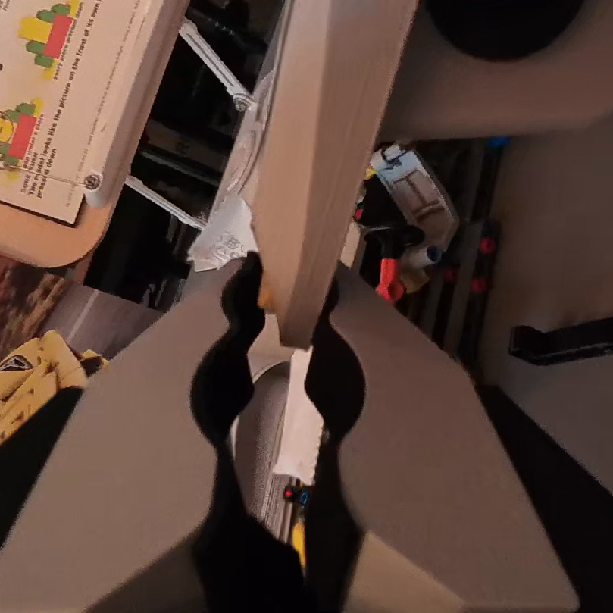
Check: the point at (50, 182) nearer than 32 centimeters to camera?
no
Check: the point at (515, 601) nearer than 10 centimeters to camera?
yes
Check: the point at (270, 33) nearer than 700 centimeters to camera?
yes
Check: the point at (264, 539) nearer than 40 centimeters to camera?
yes
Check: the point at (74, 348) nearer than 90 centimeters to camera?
yes
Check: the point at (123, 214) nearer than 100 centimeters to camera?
no
